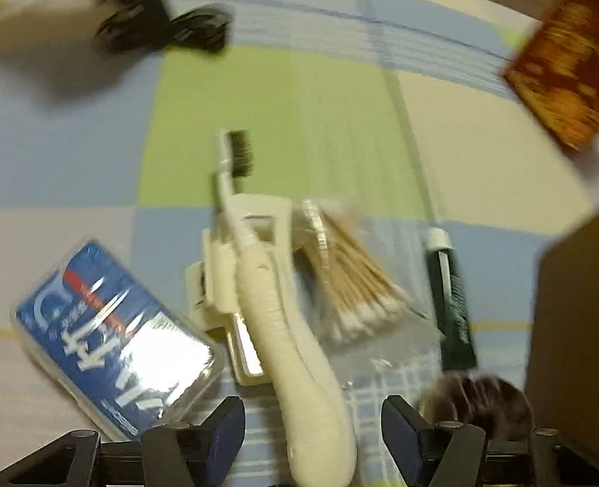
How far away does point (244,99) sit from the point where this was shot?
24.3 cm
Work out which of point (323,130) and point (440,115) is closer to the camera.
point (323,130)
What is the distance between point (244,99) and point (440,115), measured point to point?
13.7 cm
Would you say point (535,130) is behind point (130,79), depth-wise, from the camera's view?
yes
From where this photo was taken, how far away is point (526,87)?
34.2 cm
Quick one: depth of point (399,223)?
22.8 cm
